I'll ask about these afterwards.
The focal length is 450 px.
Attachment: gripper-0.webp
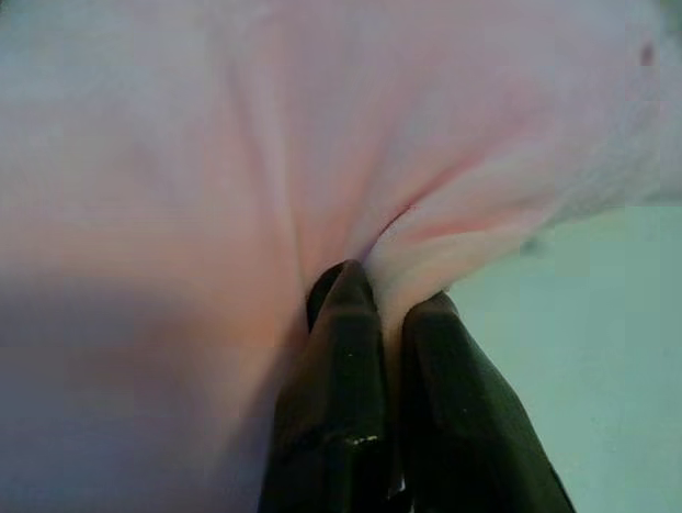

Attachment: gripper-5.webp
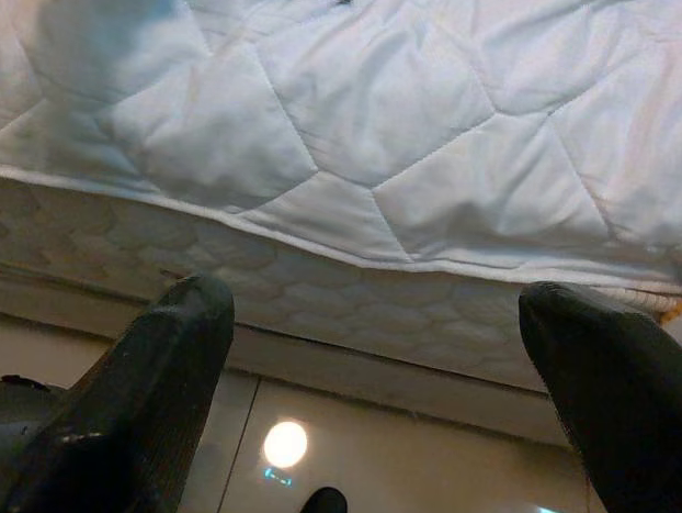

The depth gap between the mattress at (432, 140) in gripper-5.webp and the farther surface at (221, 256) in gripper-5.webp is 11.0 cm.
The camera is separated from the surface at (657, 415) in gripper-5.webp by 6.1 cm.
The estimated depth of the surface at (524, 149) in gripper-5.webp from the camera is 26.4 cm.
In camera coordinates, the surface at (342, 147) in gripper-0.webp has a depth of 10.2 cm.
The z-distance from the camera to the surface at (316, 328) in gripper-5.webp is 47.7 cm.
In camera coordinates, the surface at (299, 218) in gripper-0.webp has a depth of 9.8 cm.
